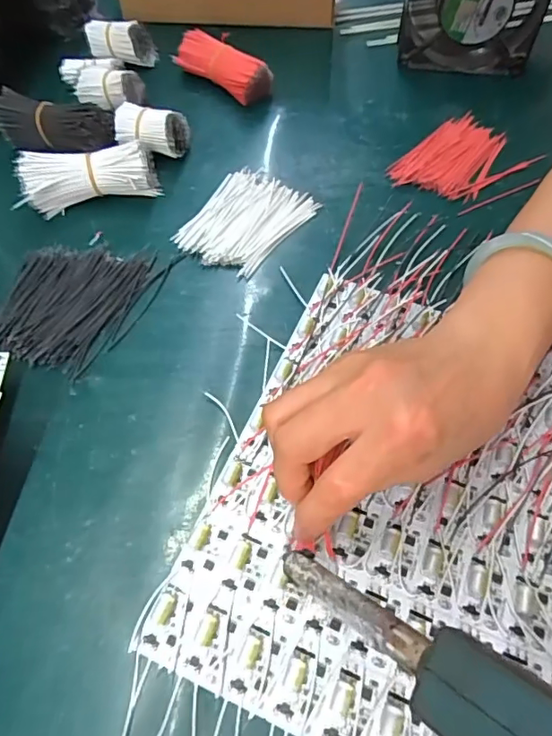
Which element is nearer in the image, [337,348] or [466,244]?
[337,348]

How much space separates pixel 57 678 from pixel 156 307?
8.02 inches

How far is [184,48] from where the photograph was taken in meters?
0.445

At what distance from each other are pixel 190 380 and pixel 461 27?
1.301 ft

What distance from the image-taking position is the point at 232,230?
0.370m

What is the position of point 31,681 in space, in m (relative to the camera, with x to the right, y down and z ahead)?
(-0.107, 0.137, 0.250)

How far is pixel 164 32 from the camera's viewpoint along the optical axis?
1.674ft

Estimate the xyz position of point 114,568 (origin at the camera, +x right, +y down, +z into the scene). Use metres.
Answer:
(-0.079, 0.098, 0.272)

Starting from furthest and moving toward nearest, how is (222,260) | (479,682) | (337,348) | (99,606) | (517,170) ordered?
(517,170)
(222,260)
(337,348)
(99,606)
(479,682)

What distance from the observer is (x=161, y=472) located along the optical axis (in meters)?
0.296

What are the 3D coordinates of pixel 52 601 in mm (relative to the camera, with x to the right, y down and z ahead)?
(-106, 109, 265)

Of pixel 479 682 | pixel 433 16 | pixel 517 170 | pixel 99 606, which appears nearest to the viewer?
pixel 479 682

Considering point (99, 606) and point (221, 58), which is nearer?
point (99, 606)

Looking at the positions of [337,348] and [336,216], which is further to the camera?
[336,216]

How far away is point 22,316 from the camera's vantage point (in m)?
0.334

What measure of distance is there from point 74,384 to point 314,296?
0.520ft

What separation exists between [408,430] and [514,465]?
112 millimetres

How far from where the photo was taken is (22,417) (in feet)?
1.011

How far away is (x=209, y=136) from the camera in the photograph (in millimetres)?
429

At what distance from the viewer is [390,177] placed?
0.406 m

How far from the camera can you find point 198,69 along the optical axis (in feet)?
1.484

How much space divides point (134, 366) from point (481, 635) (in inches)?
9.28

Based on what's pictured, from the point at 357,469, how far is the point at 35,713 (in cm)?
17.5
